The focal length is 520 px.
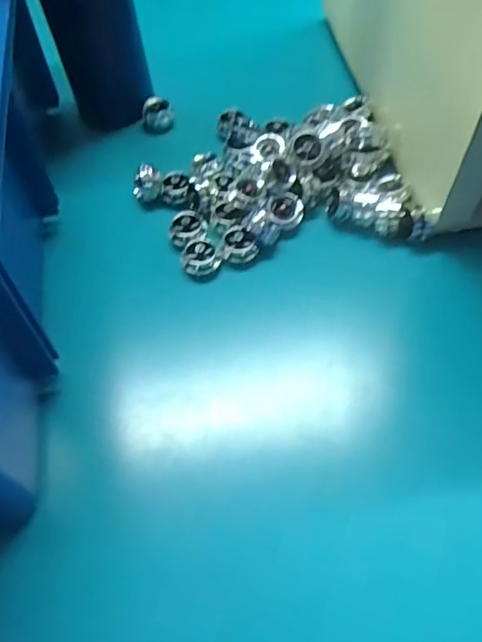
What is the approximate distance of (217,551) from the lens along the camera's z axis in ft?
1.178

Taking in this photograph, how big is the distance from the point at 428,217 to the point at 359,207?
0.044 meters

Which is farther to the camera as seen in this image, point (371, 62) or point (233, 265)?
point (371, 62)

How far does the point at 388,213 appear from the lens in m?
0.336

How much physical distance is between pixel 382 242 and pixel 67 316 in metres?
0.225

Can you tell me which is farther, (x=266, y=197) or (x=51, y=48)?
(x=51, y=48)

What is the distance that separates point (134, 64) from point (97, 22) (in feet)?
0.141

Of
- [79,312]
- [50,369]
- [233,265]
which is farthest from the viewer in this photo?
[79,312]

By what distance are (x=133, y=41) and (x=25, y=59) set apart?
8.9 centimetres

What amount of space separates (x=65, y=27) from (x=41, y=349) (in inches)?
10.79

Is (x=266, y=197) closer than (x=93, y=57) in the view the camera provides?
Yes

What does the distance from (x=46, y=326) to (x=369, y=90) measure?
308mm

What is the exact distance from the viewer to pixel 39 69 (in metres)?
0.444

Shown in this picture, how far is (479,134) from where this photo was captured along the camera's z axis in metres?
0.277

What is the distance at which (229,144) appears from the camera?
403 millimetres

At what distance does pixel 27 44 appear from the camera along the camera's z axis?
0.428m

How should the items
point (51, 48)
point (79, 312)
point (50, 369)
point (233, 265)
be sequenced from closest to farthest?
point (50, 369), point (233, 265), point (79, 312), point (51, 48)

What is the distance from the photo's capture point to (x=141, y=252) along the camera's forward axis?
0.456 meters

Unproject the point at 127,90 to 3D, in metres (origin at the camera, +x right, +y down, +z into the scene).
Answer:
(-0.097, -0.196, 0.447)

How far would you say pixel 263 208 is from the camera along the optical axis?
347 mm

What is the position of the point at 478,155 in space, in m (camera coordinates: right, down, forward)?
(0.130, -0.091, 0.287)

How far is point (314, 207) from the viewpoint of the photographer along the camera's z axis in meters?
0.366

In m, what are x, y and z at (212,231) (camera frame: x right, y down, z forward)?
(-0.019, -0.061, 0.361)
